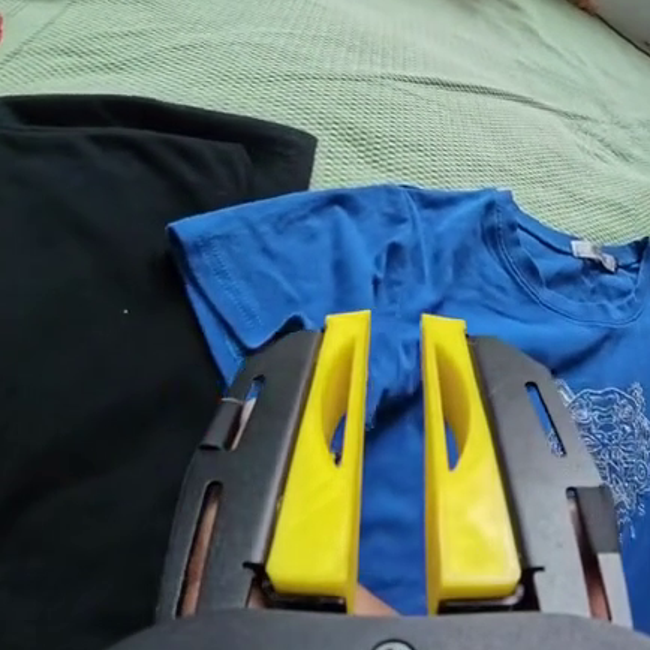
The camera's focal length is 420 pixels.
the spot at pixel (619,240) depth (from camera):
41.4cm
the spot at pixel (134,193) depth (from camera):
25.4cm
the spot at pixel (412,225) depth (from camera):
30.6cm
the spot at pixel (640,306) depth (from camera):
36.0cm
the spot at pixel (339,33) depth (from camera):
46.7cm
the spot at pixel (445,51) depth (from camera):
52.7cm
